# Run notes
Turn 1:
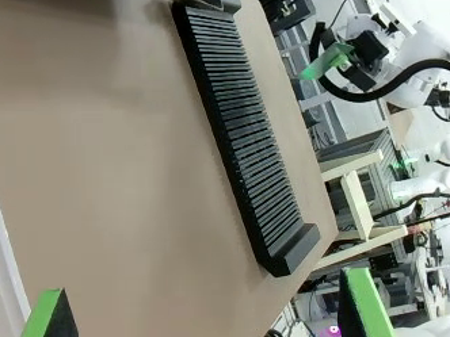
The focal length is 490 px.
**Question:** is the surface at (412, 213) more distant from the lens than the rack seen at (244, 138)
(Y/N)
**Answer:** Y

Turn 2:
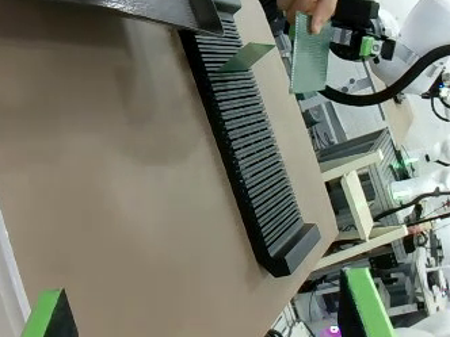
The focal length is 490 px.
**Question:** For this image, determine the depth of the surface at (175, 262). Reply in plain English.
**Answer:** Looks like 57.6 cm.

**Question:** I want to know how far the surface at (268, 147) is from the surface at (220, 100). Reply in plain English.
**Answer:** It comes to 15.1 cm.

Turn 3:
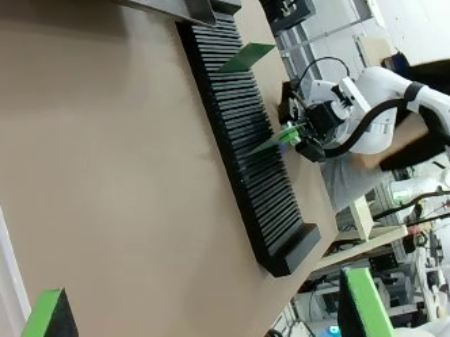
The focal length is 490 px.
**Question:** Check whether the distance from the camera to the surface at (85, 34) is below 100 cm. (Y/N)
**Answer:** Y

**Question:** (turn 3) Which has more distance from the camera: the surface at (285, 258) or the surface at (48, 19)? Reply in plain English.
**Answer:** It would be the surface at (285, 258).

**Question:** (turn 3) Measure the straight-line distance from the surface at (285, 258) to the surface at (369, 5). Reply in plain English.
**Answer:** I'd say 290.2 cm.

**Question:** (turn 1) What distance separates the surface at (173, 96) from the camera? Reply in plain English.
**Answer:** Somewhere near 67.3 cm.

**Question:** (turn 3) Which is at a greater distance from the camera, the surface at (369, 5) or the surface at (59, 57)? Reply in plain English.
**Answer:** The surface at (369, 5), by depth.

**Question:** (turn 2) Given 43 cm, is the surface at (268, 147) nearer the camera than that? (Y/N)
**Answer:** N

